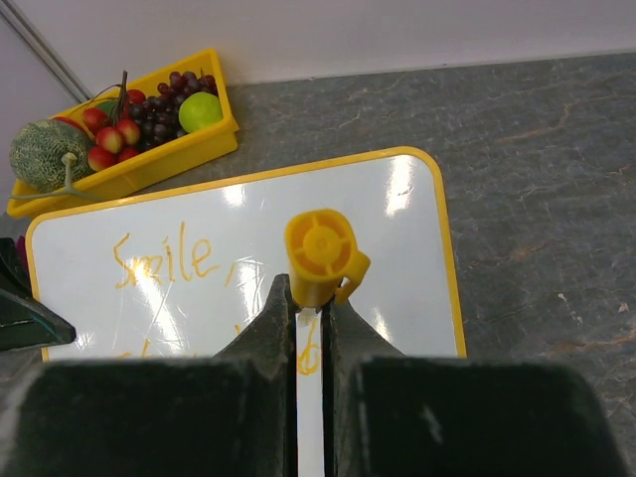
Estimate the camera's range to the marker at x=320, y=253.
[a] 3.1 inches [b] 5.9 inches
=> a
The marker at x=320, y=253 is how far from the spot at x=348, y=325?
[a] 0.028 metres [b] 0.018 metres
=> a
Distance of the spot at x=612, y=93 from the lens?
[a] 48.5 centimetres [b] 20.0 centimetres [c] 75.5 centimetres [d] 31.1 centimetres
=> a
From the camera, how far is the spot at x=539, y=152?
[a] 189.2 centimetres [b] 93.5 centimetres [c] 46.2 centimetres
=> c
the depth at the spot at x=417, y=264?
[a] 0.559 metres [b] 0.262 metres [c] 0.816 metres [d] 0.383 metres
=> b
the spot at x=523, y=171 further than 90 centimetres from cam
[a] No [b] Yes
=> a
